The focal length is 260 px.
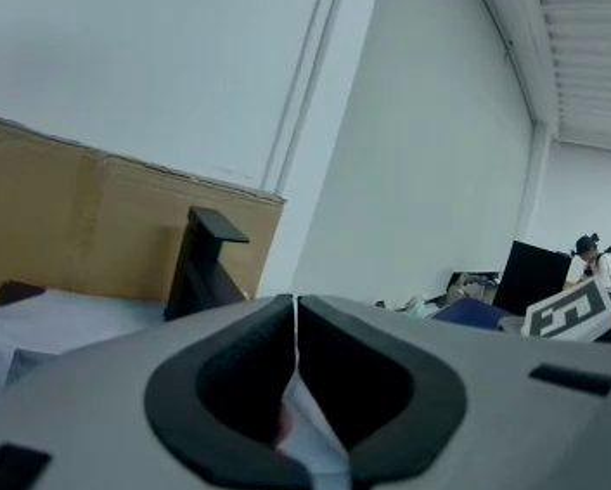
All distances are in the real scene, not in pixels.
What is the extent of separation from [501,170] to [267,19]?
2506 mm

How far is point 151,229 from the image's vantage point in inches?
14.11

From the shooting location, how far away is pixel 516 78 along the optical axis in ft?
5.927

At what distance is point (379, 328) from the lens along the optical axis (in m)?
0.088

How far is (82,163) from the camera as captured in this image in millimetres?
270

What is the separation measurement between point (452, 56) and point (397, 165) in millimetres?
736

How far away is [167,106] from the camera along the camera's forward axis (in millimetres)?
323

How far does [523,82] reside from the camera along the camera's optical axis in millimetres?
1916

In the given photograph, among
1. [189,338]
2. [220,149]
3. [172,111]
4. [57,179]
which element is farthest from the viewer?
[220,149]

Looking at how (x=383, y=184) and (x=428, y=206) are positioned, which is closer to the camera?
(x=383, y=184)

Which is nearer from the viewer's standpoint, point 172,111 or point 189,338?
point 189,338

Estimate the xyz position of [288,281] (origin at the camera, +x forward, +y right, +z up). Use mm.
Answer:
(575, -37, -79)

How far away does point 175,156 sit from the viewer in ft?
1.194

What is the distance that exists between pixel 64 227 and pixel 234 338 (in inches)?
14.60

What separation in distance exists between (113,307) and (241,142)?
1.081 feet

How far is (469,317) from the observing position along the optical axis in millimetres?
880

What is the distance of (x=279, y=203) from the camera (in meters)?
0.468

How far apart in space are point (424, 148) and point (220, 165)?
101.1 centimetres

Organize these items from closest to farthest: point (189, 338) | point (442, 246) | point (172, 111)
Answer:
point (189, 338)
point (172, 111)
point (442, 246)

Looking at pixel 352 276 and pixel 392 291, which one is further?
pixel 392 291

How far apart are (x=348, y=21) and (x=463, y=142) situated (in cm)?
126.0

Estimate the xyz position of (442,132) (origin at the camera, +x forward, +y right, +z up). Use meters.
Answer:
(1.142, 0.702, 0.532)

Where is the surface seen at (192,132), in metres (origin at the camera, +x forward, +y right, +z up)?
(0.363, -0.181, 0.171)
